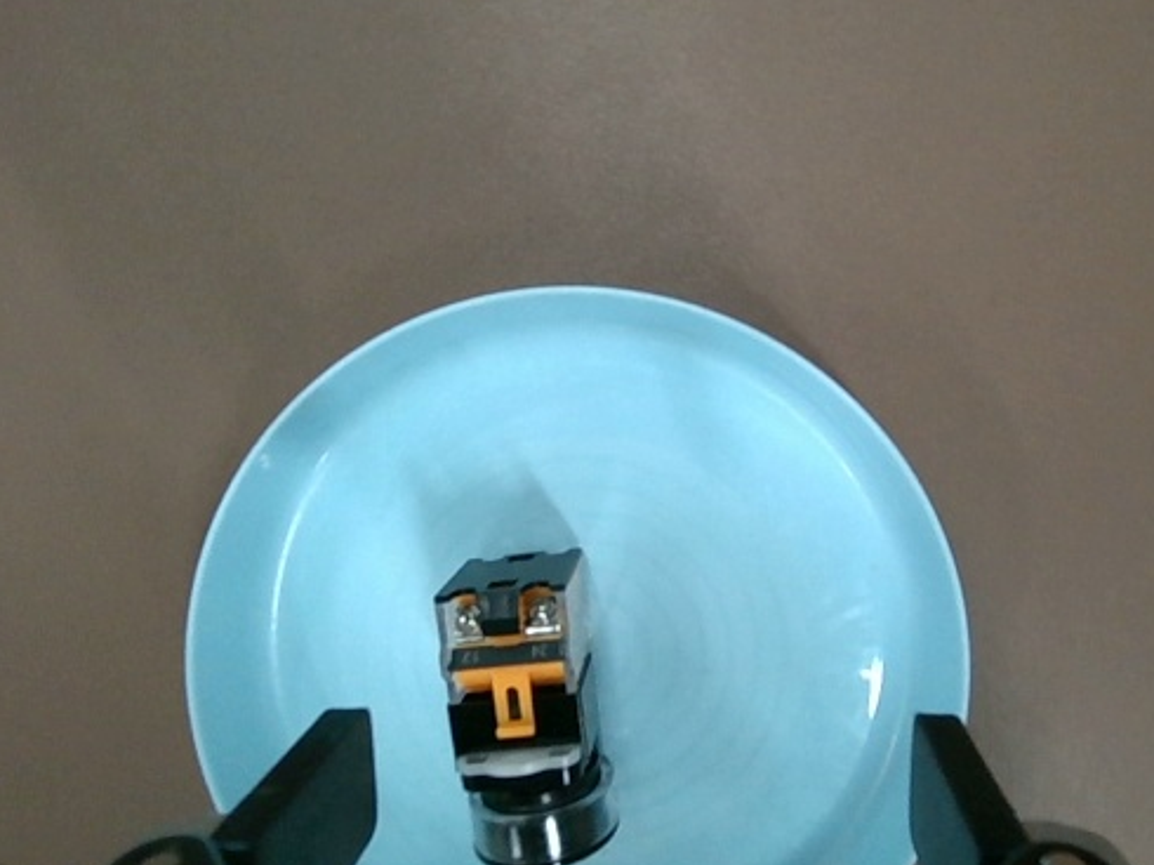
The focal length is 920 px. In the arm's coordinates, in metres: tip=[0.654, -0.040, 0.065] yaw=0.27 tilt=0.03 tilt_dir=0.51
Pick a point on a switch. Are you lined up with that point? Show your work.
Switch: pixel (519, 670)
Going straight down, the gripper lands at: (651, 643)
Gap right in the image ≈ -0.028 m
Gap up in the image ≈ 0.006 m, after correcting for the viewing angle (in raw pixels, the point is below the landing spot)
Image right, in the arm's axes = (cos(yaw), sin(yaw)) = (cos(0.27), sin(0.27)) = (0.964, 0.267)
Image up, in the arm's axes = (-sin(yaw), cos(yaw)) = (-0.267, 0.964)
Move = gap right × image right + gap up × image up = -0.028 × (0.964, 0.267) + 0.006 × (-0.267, 0.964) = (-0.029, -0.002) m
New position = tip + move = (0.654, -0.040) + (-0.029, -0.002) = (0.625, -0.042) m
Distance to move = √((-0.029)² + (-0.002)²) = 0.029 m
Lined up (within 0.02 m)? 0.029 ≥ 0.02, so no
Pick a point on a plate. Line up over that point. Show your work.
Plate: pixel (738, 524)
Going straight down, the gripper lands at: (651, 643)
Gap right in the image ≈ 0.022 m
Gap up in the image ≈ 0.030 m
Image right, in the arm's axes = (cos(yaw), sin(yaw)) = (cos(0.27), sin(0.27)) = (0.964, 0.267)
Image up, in the arm's axes = (-sin(yaw), cos(yaw)) = (-0.267, 0.964)
Move = gap right × image right + gap up × image up = 0.022 × (0.964, 0.267) + 0.030 × (-0.267, 0.964) = (0.013, 0.035) m
New position = tip + move = (0.654, -0.040) + (0.013, 0.035) = (0.667, -0.005) m
Distance to move = √(0.013² + 0.035²) = 0.037 m
Lined up already (within 0.02 m)? 0.037 ≥ 0.02, so no
